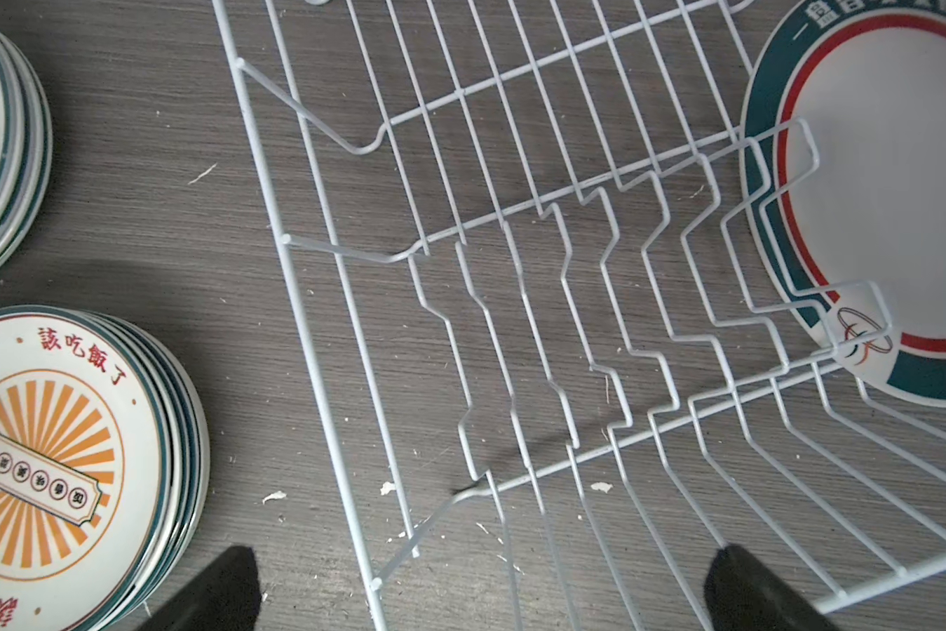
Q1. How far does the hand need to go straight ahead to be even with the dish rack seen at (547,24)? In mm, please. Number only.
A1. 306

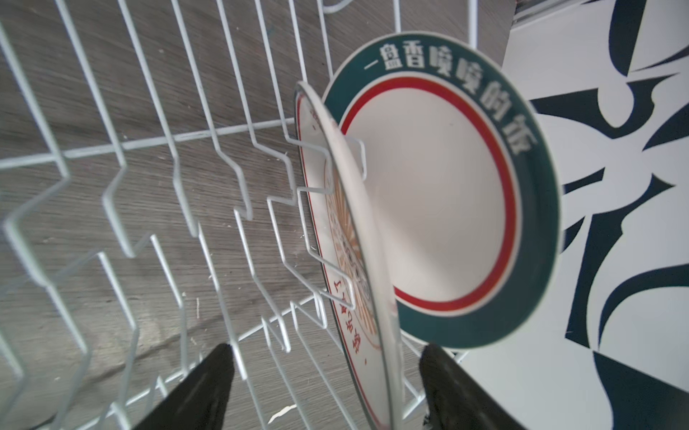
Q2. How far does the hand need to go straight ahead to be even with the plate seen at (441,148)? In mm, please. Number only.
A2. 57

